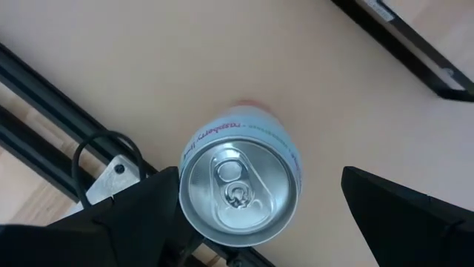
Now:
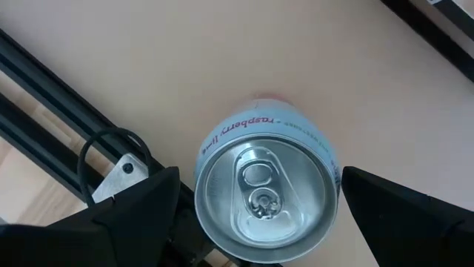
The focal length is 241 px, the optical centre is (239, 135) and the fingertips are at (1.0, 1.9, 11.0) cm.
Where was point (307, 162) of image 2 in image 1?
[274, 159]
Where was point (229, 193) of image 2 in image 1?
[209, 188]
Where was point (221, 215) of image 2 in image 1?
[203, 207]
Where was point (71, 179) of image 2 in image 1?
[64, 181]
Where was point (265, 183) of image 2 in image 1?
[236, 178]
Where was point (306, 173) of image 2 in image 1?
[272, 169]
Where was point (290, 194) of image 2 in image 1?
[260, 186]
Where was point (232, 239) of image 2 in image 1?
[214, 228]
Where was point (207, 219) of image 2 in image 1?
[192, 211]
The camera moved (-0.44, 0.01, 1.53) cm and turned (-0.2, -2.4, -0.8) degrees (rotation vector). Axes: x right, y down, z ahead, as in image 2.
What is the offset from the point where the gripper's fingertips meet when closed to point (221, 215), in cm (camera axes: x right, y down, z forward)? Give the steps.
In image 1: (203, 207)
Lens distortion: small
Without the rotation = (203, 207) rotated by (0.2, 2.4, 0.8) degrees = (212, 205)
Shift in y = 205 − 215 = -10 px
Pixels from centre = 205 − 135 = 70 px
Depth = (focal length × move down − pixels from centre × move ahead) / shift = (241 × 0.01 − 70 × 1.53) / (-10) = (2.41 − 107.1) / (-10) = -104.69 / (-10) = 10.5 cm
Right of the camera = (x − centre x) × depth / focal length = (221 − 239) × 10.5 / 241 = -0.8 cm
Down from the camera = (y − centre y) × depth / focal length = (215 − 135) × 10.5 / 241 = 3.5 cm
From the fingertips = (right, down, depth) − fingertips = (-0.8, 3.5, 10.5) − (1.0, 1.9, 11.0) = (-1.8, 1.6, -0.5) cm
Would the fingertips close on that exact spot? maybe
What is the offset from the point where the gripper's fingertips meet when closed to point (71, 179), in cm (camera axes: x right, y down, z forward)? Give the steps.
In image 1: (64, 181)
Lens distortion: small
Without the rotation = (64, 181) rotated by (0.2, 2.4, 0.8) degrees = (78, 177)
Shift in x = 78 − 71 = 7 px, too small to triangulate
Depth by eye ≈ 20.0 cm
Right of the camera ≈ -14.2 cm
Down from the camera ≈ 3.7 cm
From the fingertips = (right, down, depth) − fingertips = (-14.2, 3.7, 20.0) − (1.0, 1.9, 11.0) = (-15.2, 1.8, 9.0) cm
Would the fingertips close on that exact spot? no
